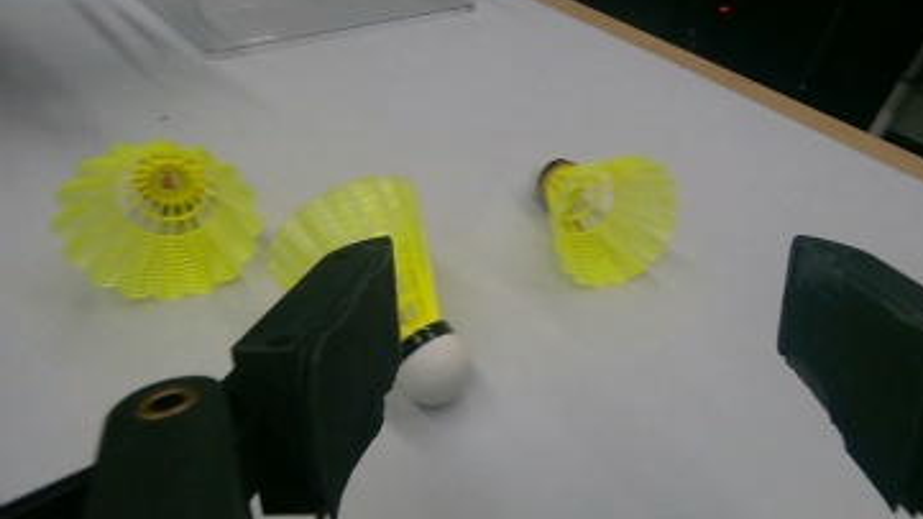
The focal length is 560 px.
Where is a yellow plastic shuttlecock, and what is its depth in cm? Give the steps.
Position in the image: (157, 223)
Opposite edges: (155, 141), (155, 295)
Size in pixels = 295 − 141 = 154 px
Real size ≈ 6.0 cm
Distance from the camera = focal length × real size ÷ size in pixels = 560 × 6.0 ÷ 154 = 21.8 cm
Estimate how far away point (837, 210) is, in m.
0.357
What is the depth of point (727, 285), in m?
0.284
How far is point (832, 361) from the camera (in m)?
0.082
